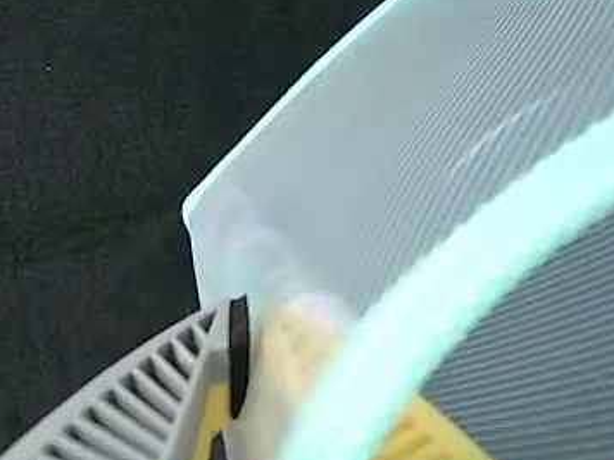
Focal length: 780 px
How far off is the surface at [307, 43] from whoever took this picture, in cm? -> 24.5 cm.
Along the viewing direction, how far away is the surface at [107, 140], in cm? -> The camera is 24.7 cm from the surface at [107, 140].
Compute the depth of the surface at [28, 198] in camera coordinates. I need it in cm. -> Its depth is about 24.8 cm.
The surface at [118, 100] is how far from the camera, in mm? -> It's roughly 248 mm from the lens.
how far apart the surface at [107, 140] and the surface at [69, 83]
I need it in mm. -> 22 mm
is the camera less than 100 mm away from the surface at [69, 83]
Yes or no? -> No
